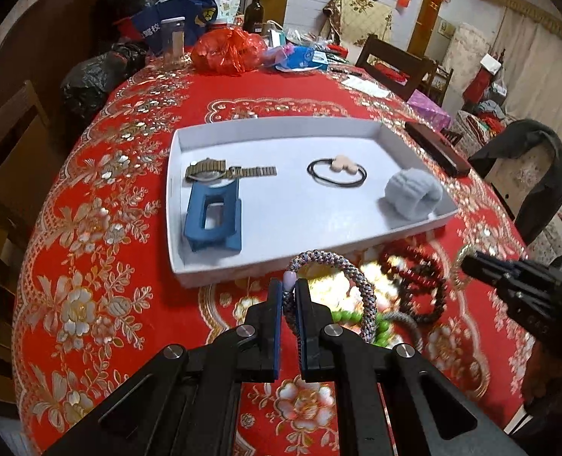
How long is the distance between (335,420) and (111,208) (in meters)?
0.310

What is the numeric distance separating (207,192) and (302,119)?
19.0cm

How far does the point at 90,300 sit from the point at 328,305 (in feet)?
0.733

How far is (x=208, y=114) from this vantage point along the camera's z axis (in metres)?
0.361

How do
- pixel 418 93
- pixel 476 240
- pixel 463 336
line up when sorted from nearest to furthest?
pixel 463 336
pixel 476 240
pixel 418 93

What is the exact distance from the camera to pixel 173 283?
0.185 metres

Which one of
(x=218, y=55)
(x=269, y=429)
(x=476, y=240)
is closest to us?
(x=269, y=429)

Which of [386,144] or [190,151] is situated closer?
[190,151]

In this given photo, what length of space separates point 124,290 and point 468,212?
480 millimetres

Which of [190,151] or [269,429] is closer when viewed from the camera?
[269,429]

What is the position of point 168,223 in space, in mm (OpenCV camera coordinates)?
(-94, -4, 180)

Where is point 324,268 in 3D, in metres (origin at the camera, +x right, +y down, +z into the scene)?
(0.040, 0.038, 0.212)

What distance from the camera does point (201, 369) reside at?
64 mm

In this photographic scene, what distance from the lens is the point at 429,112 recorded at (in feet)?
5.396

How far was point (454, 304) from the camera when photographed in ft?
0.654

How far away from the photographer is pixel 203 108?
37.4 cm

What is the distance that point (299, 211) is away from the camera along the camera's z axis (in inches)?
9.69

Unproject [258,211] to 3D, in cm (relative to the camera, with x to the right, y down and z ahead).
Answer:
(-2.3, -1.7, 23.9)

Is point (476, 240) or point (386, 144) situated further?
point (386, 144)

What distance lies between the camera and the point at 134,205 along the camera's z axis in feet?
0.750

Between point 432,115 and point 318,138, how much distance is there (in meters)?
2.111

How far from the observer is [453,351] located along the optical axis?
16.7 centimetres

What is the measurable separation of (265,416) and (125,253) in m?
0.192
